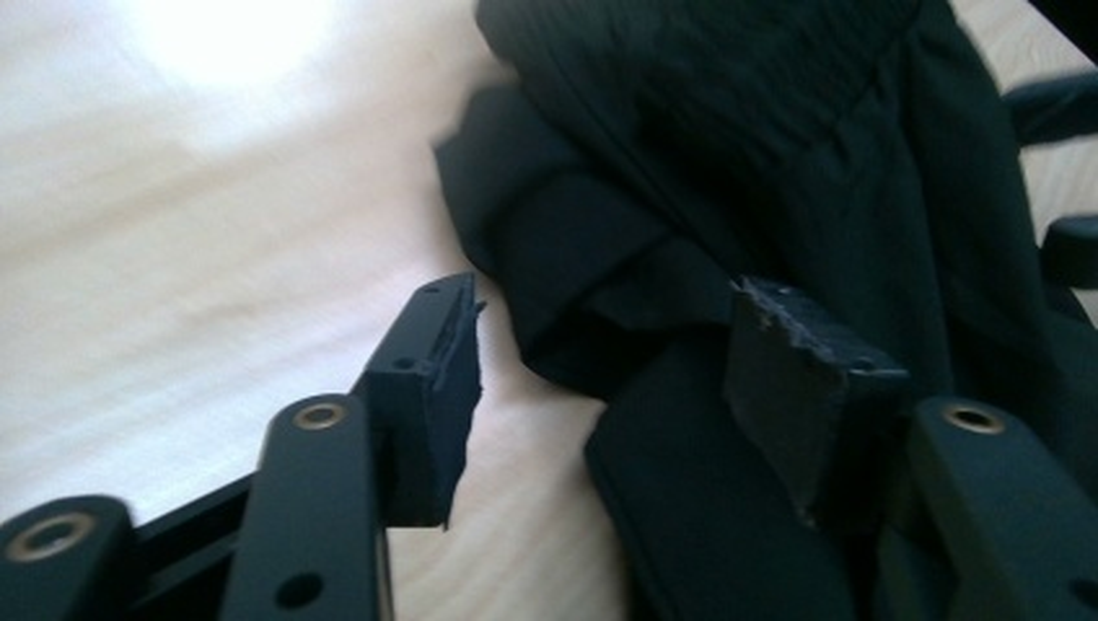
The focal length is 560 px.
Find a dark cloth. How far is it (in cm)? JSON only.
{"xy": [726, 138], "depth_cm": 14.2}
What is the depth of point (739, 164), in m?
0.142
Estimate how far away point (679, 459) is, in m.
0.149
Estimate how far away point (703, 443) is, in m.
0.149
